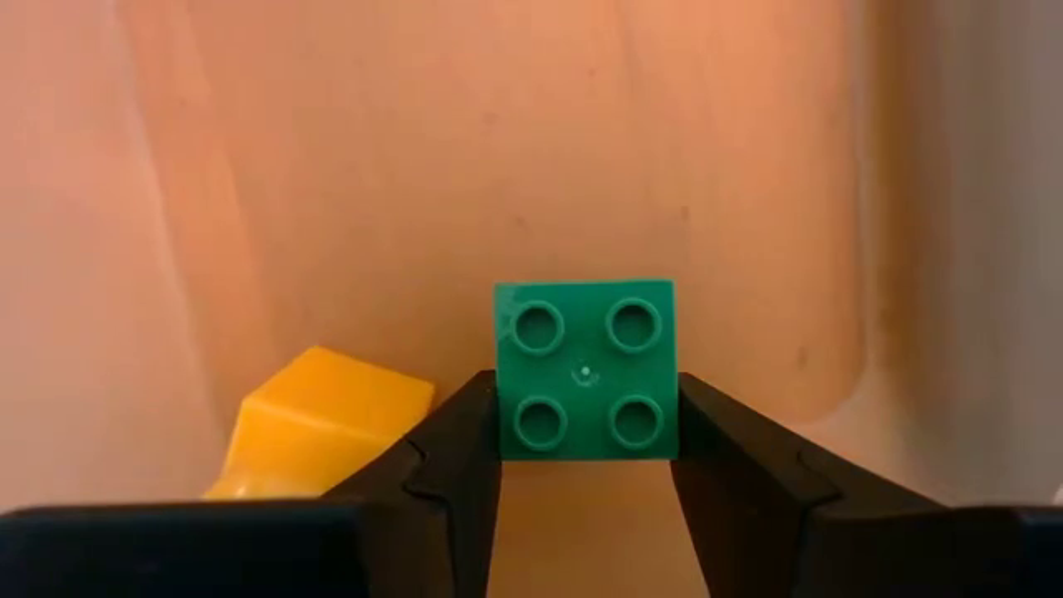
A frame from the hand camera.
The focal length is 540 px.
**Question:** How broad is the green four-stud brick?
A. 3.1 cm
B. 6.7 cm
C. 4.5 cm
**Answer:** A.

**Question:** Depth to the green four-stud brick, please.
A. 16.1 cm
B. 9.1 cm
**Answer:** B.

